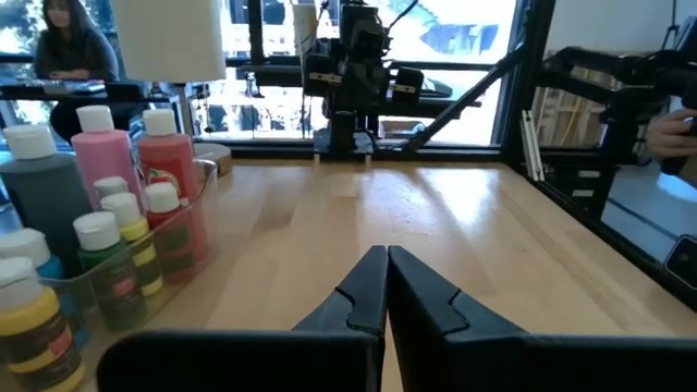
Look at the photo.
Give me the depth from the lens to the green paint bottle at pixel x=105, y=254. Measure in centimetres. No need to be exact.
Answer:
~28 cm
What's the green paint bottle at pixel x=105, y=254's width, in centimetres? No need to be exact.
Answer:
~3 cm
